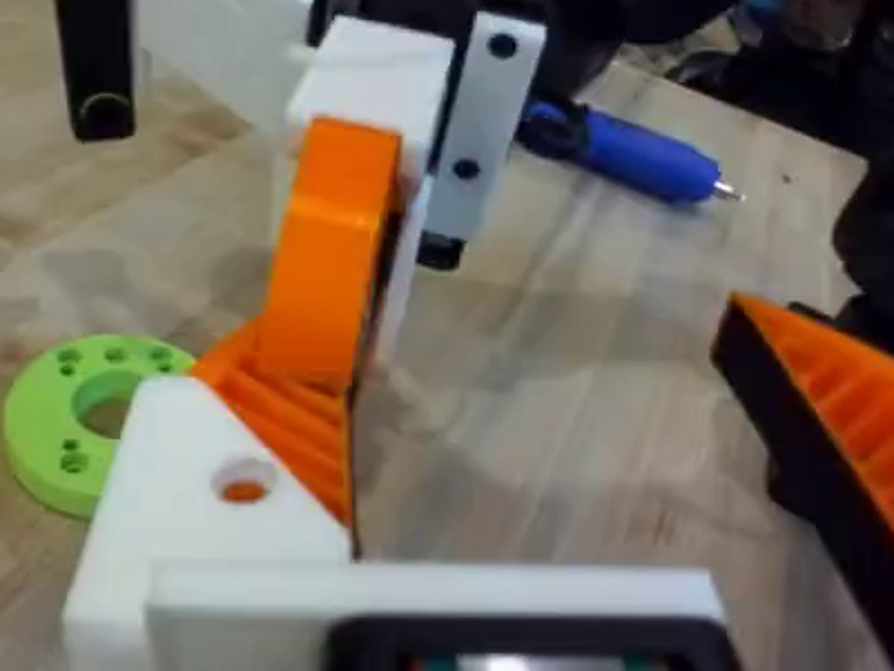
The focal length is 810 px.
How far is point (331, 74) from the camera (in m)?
0.185
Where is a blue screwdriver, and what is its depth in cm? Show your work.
Position in the image: (681, 179)
Endpoints: (624, 181), (643, 128)
Span in pixels = sqrt((643 - 624)^2 + (181 - 128)^2) = 56 px
Actual span ≈ 4.4 cm
Distance = focal length * actual span / span in pixels = 810 * 4.4 / 56 = 63.6 cm
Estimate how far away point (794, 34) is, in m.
1.773
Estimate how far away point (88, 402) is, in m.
0.344
